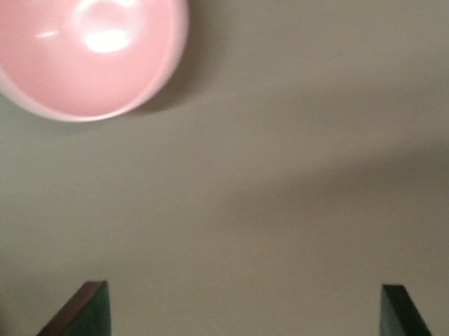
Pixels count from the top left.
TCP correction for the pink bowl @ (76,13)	Left by 0.139 m; up by 0.123 m.
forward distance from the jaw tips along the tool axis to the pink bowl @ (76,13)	0.194 m.
